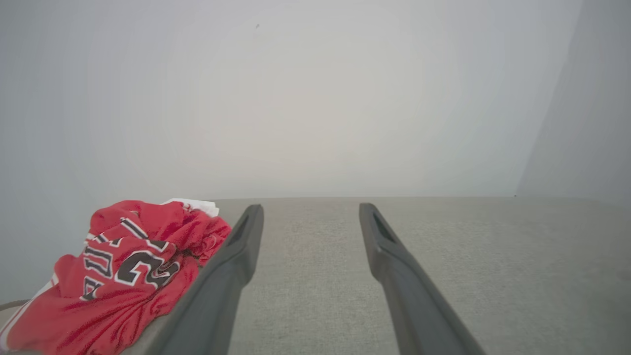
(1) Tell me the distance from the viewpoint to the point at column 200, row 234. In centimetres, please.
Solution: 29.8 centimetres.
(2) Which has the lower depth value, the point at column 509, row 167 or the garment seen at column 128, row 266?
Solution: Closer: the garment seen at column 128, row 266
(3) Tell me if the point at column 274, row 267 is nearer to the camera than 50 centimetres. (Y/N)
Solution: Y
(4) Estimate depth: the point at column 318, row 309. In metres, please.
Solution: Somewhere near 0.251 metres.
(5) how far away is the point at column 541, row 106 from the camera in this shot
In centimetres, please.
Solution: The point at column 541, row 106 sits about 63.2 centimetres away.
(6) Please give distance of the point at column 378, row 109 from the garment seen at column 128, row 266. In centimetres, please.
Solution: That's roughly 55.8 centimetres.
